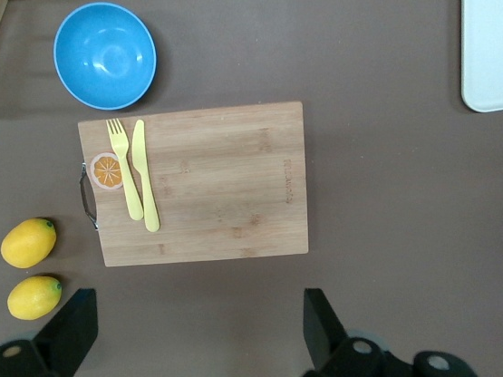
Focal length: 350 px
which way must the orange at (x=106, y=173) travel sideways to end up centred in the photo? right
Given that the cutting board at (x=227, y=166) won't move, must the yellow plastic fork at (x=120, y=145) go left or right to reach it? right
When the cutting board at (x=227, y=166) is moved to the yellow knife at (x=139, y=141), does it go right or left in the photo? left
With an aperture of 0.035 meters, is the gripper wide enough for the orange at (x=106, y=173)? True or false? false
